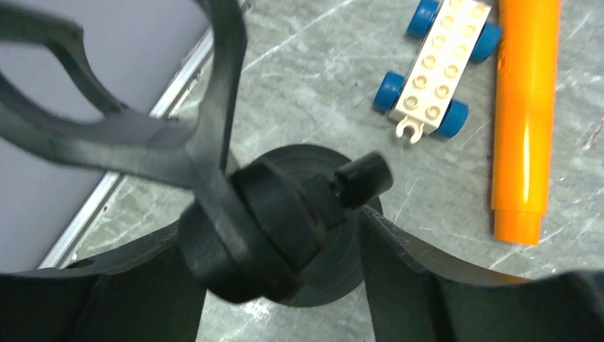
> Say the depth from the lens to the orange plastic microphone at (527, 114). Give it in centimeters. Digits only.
20.1
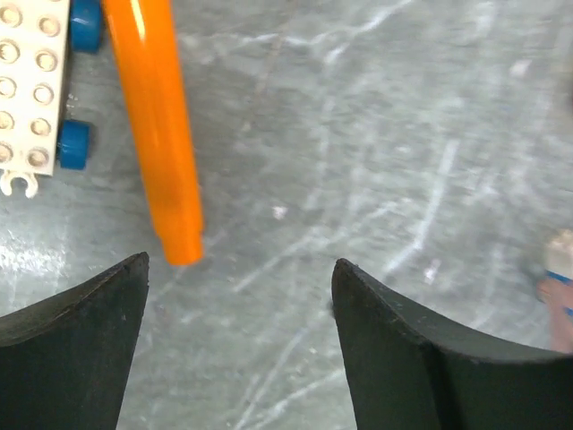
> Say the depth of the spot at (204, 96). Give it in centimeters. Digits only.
24.3
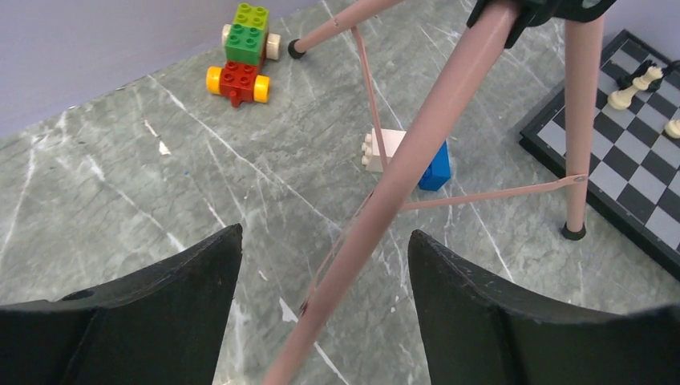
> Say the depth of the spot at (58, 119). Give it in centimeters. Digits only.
32.6
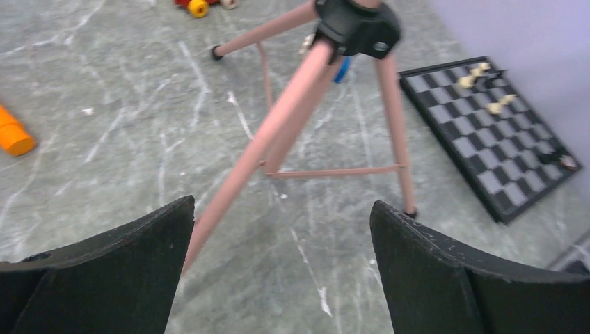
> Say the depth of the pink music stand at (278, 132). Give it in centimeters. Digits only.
19.1
